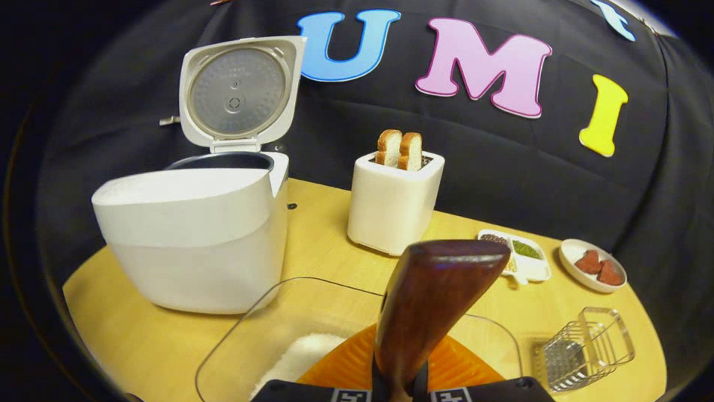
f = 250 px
Operator: How far off is the spot at pixel (x=496, y=239) from whoever took this picture, in centimetres?
Robot: 46.4
Operator: What's the distance from my viewpoint to the spot at pixel (x=555, y=241), in centimetres?
Robot: 47.4
Operator: How far is the spot at pixel (x=271, y=91) from the spot at pixel (x=322, y=199), in centimetres?
Robot: 34.9
Operator: I'd like the distance from the camera to the wooden spoon @ (x=426, y=302). In centimetres, please.
Robot: 6.5
Operator: How far is it from the spot at pixel (x=443, y=196) over to the wooden spoon @ (x=426, y=302), in centimetres?
Robot: 65.6
Operator: Depth of the spot at pixel (x=271, y=91) from the viewer, in centimetres?
Robot: 36.0
Operator: So how far away from us is the spot at pixel (x=322, y=199) in this picture, in centimetres?
Robot: 63.5
Operator: Length of the straight line joining the spot at pixel (x=586, y=174) and the spot at pixel (x=355, y=140), in centimetres?
Robot: 73.4
